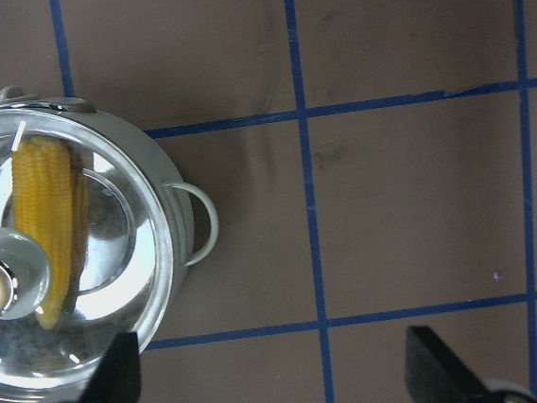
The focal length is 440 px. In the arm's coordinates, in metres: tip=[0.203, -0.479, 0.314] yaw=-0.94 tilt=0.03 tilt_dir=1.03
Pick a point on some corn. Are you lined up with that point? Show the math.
Corn: at (42, 180)
Spot straight below the gripper: (252, 211)
Gap right in the picture ≈ -0.184 m
Gap up in the picture ≈ 0.045 m
Picture right, in the arm's axes = (cos(yaw), sin(yaw)) = (cos(-0.94), sin(-0.94)) = (0.590, -0.808)
Picture up, in the arm's axes = (-sin(yaw), cos(yaw)) = (0.808, 0.590)
Move = gap right × picture right + gap up × picture up = -0.184 × (0.590, -0.808) + 0.045 × (0.808, 0.590) = (-0.072, 0.175) m
Goal = tip + move = (0.203, -0.479) + (-0.072, 0.175) = (0.131, -0.304) m
Distance to move = √((-0.072)² + 0.175²) = 0.189 m
Lined up (within 0.02 m)? 0.189 ≥ 0.02, so no
